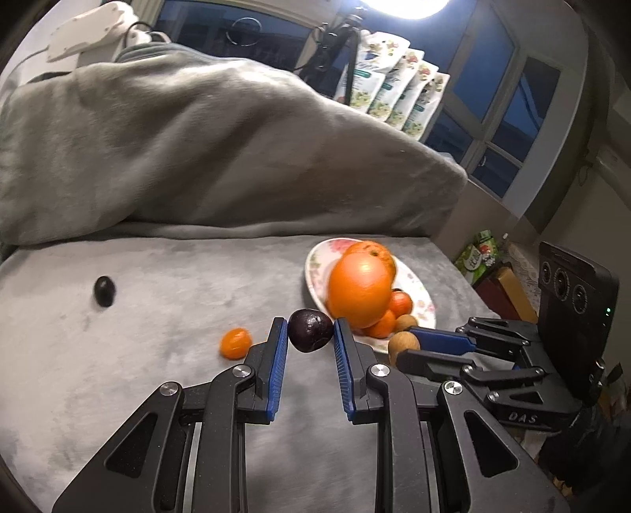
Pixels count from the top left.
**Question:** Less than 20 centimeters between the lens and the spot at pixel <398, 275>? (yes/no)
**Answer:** No

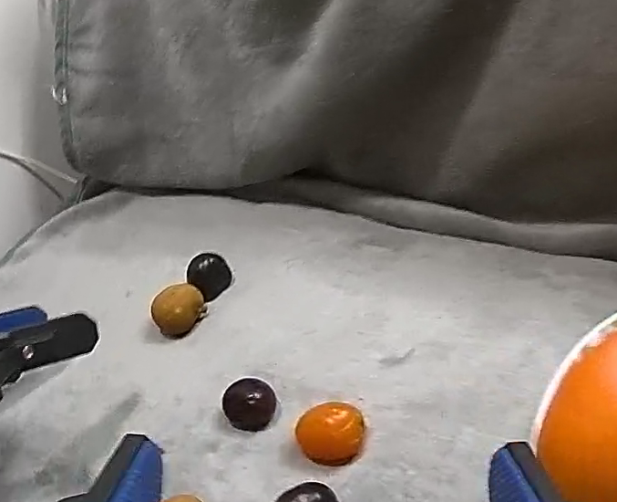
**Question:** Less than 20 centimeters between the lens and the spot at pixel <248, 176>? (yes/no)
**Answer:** No

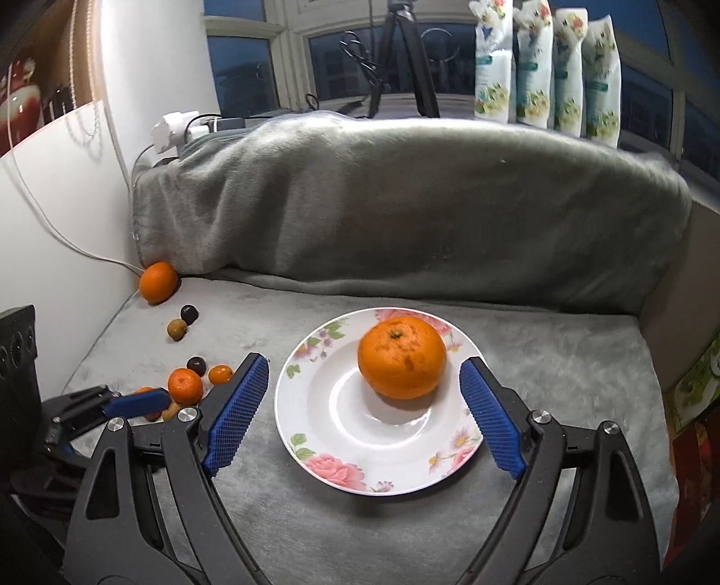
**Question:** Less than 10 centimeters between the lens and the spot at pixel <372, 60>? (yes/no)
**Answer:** No

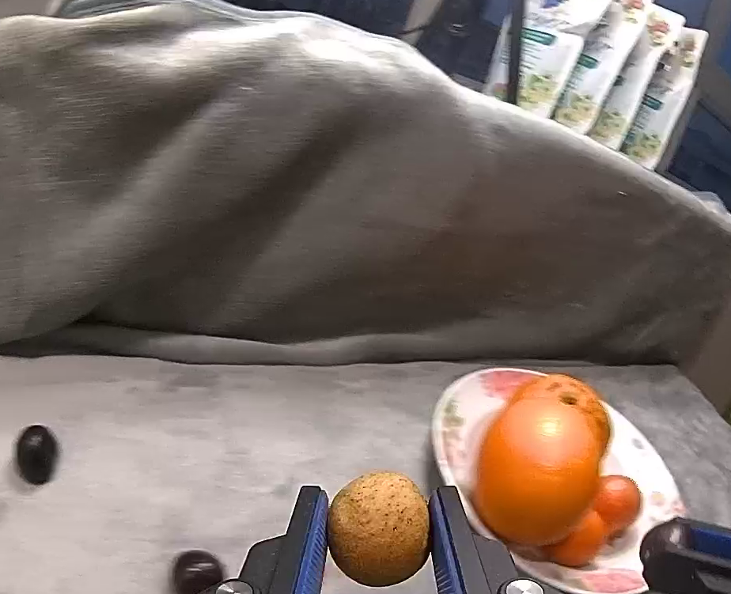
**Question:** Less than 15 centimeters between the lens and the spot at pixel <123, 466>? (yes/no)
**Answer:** No

